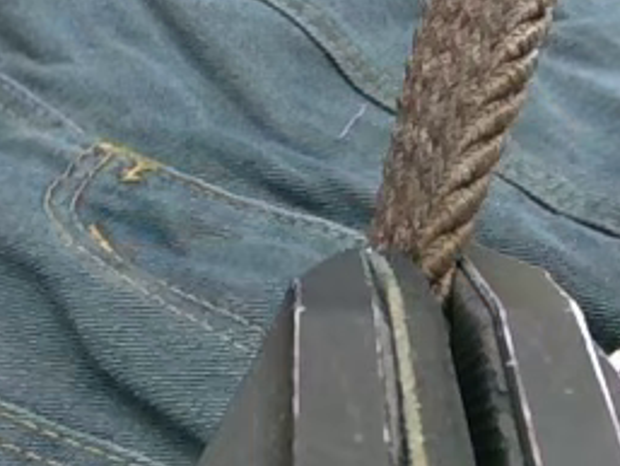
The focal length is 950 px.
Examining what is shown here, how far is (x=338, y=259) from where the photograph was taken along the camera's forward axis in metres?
0.080

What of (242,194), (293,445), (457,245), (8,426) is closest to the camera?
(293,445)

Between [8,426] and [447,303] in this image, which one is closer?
[447,303]

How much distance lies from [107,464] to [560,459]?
134 mm

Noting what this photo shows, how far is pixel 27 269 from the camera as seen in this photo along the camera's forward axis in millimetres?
216

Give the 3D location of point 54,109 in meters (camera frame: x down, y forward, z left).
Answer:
(-0.034, 0.264, 0.070)

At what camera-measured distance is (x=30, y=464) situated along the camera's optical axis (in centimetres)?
17.8

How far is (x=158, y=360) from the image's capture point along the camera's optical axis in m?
0.196

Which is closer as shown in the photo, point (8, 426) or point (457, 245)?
point (457, 245)

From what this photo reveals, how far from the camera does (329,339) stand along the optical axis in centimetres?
7.0

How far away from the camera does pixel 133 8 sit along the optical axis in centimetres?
29.5

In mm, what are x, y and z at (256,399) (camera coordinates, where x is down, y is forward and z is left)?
(12, 68, 4)

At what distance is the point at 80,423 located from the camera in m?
0.187

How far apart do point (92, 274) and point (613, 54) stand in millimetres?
208

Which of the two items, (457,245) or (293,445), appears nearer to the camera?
(293,445)

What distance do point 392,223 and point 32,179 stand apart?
0.160m

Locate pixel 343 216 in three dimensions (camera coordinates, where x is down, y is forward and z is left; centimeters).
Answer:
(-0.4, 24.5, -0.8)

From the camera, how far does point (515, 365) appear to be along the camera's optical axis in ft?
0.223

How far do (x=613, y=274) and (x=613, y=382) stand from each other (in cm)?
18.2

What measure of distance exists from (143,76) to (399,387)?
0.225 m

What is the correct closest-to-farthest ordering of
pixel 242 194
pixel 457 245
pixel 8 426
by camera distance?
1. pixel 457 245
2. pixel 8 426
3. pixel 242 194

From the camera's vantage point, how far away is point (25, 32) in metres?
0.281
